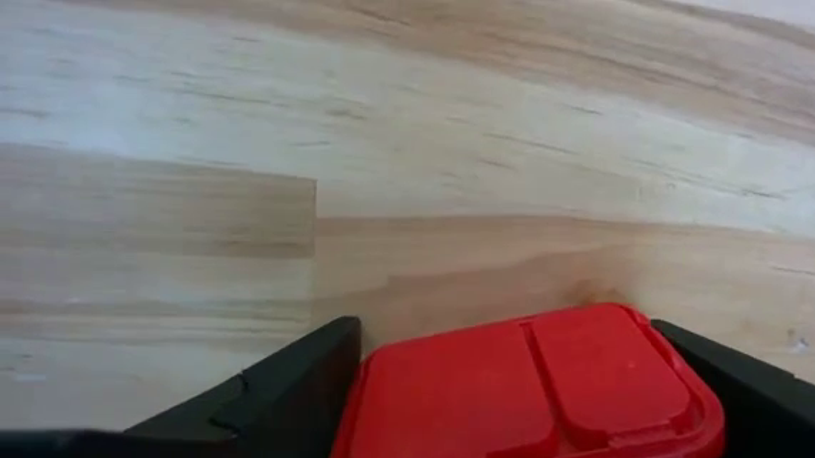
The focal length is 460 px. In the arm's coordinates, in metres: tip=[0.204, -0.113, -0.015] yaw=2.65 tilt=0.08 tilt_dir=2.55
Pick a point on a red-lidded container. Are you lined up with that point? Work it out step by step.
Red-lidded container: at (527, 394)
Spot straight below the gripper: (503, 336)
Error right in the picture ≈ -0.002 m
Error up in the picture ≈ 0.008 m, ignoring height (the point only appears below the landing spot because of the viewpoint)
Picture right, in the arm's axes = (cos(yaw), sin(yaw)) = (cos(2.65), sin(2.65)) = (-0.882, 0.472)
Picture up, in the arm's axes = (-sin(yaw), cos(yaw)) = (-0.472, -0.882)
Move = error right * picture right + error up * picture up = -0.002 * (-0.882, 0.472) + 0.008 * (-0.472, -0.882) = (-0.002, -0.008) m
Target = tip + move = (0.204, -0.113) + (-0.002, -0.008) = (0.202, -0.121) m
Length of the move = sqrt((-0.002)^2 + (-0.008)^2) = 0.008 m
Lined up (within 0.02 m)? 0.008 < 0.02, so yes
